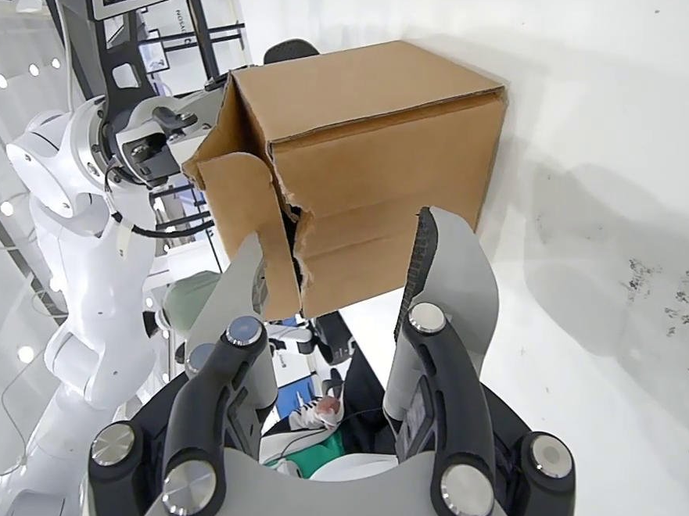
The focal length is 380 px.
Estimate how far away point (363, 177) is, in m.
0.121
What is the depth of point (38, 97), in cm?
487.5
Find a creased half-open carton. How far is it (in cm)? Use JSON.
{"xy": [332, 148], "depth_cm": 11.3}
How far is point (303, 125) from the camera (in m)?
0.114
